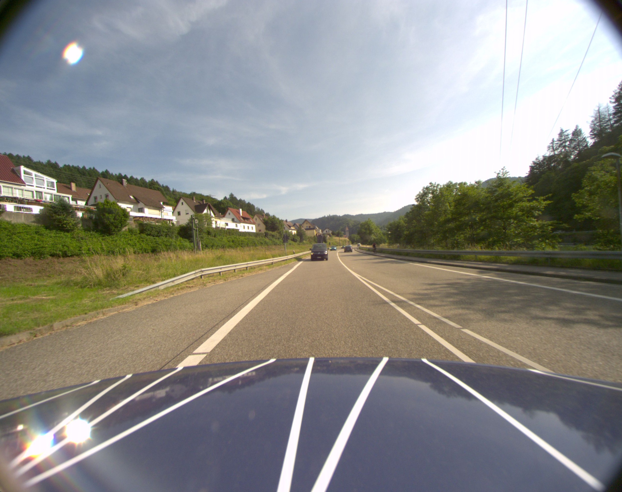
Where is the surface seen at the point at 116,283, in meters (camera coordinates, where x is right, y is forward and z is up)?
(-7.44, 8.28, -1.33)

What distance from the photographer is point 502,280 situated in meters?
9.29

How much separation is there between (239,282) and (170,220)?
153ft

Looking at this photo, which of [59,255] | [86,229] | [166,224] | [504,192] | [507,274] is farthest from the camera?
[166,224]

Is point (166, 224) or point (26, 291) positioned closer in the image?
point (26, 291)

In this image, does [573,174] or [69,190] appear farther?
[573,174]

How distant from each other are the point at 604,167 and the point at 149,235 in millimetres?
52985

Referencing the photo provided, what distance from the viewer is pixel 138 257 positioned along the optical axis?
97.0 ft

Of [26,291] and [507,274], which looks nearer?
[26,291]

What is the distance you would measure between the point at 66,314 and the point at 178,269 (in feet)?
21.8

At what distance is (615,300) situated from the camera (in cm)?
586

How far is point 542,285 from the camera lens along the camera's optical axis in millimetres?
8038

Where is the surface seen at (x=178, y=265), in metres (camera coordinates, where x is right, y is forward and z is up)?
(-7.23, 11.78, -0.89)

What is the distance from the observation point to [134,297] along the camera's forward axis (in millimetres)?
7072

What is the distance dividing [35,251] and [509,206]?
1677 inches

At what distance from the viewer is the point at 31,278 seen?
18.2 metres

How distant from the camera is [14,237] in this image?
20.4 meters

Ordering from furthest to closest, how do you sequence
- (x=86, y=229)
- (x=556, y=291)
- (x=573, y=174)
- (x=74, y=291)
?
(x=573, y=174), (x=86, y=229), (x=74, y=291), (x=556, y=291)

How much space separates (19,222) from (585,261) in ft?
149

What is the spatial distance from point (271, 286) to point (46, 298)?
23.0 feet

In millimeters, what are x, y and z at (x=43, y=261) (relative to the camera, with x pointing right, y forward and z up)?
(-25281, 20518, -1230)

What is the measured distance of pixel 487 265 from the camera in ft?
43.1

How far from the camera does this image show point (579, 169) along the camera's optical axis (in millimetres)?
77268
